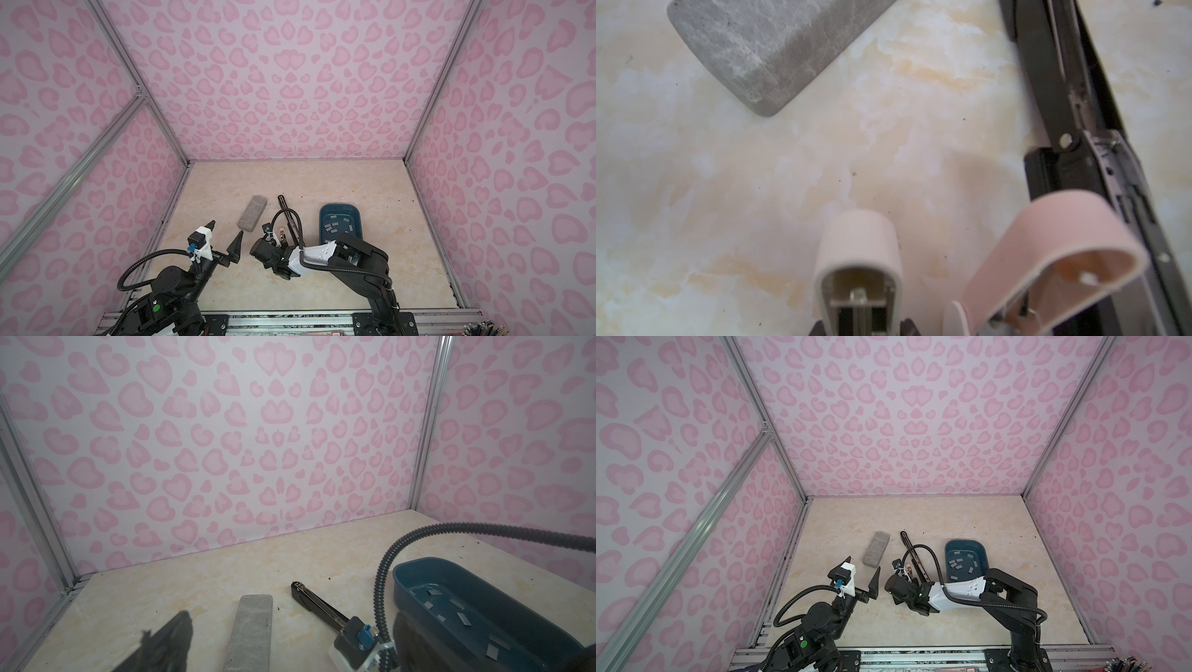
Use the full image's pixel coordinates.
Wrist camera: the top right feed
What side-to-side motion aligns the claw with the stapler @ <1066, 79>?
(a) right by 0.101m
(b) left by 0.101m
a
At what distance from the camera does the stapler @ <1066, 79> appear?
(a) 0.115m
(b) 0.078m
a
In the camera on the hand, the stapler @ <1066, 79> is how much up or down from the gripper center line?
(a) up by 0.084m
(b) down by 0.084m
a
